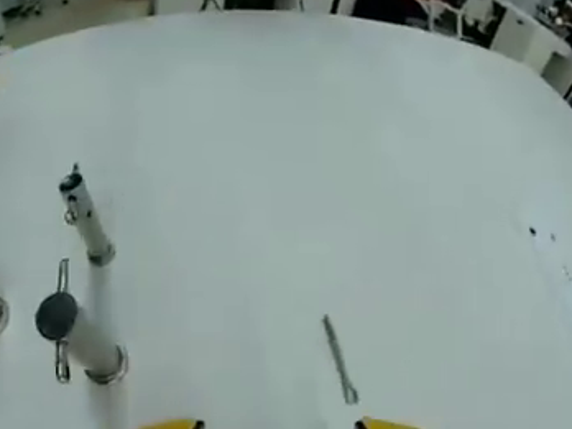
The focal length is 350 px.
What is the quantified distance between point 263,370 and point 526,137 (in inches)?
18.93

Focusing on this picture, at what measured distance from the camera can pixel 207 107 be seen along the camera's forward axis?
303 mm

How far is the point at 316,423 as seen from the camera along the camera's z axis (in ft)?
0.498

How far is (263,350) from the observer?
0.173 meters

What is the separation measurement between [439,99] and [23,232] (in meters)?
0.459

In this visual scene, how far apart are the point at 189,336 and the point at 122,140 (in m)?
0.177

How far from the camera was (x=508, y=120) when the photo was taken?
1.399ft

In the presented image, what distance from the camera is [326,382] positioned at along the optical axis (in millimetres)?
166

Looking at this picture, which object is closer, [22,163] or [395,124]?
[22,163]

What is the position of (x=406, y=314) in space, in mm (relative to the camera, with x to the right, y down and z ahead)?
(75, 60, 200)

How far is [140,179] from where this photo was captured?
0.236m

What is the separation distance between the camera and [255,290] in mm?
195

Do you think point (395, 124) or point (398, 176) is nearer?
point (398, 176)

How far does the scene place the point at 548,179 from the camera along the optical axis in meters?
0.353

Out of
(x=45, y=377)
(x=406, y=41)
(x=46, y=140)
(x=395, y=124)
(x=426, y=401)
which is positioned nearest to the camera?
(x=45, y=377)

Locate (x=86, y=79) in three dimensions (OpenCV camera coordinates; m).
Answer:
(-0.216, -0.160, 0.323)

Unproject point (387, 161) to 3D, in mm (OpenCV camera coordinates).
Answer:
(87, -47, 291)

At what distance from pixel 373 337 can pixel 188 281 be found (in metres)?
0.112

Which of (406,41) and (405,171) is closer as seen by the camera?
(405,171)

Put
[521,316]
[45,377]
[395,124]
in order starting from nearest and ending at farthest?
1. [45,377]
2. [521,316]
3. [395,124]

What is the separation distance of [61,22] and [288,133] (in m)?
3.452

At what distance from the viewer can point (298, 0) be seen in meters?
1.754

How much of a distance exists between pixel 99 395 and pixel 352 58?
45.3cm
